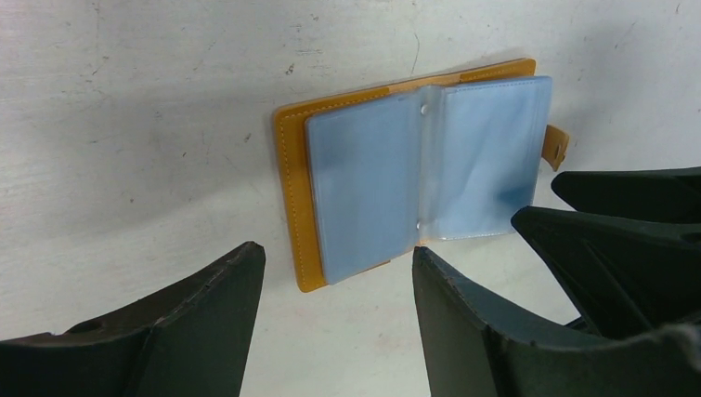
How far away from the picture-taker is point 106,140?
14.6 centimetres

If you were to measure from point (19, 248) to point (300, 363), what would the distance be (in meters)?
0.162

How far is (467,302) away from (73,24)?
0.145 m

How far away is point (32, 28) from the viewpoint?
0.124 meters

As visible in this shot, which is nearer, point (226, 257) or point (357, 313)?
point (226, 257)

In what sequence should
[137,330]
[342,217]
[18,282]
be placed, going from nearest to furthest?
[137,330] < [18,282] < [342,217]

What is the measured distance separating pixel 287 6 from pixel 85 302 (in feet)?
0.485

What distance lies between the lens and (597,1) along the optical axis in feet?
0.801

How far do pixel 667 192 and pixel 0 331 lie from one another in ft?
1.070

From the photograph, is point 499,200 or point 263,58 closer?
point 263,58

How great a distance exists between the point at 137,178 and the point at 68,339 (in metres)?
0.109

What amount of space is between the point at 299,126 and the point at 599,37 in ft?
0.697

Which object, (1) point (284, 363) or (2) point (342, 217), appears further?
(1) point (284, 363)

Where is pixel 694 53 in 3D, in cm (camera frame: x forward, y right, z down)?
(32.7, 28.1, -11.8)

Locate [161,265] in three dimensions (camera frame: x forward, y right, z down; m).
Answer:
(0.177, -0.084, 0.030)

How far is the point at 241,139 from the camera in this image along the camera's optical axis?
0.172 m

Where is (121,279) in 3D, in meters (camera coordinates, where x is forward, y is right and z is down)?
(0.171, -0.099, 0.035)

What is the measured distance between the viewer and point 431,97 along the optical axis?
0.209 metres

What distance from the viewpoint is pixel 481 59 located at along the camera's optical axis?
8.61 inches

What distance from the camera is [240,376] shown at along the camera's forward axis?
0.120 m

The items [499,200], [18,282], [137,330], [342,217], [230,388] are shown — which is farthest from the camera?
[499,200]

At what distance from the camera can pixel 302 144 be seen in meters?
0.184

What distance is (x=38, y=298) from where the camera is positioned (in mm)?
157
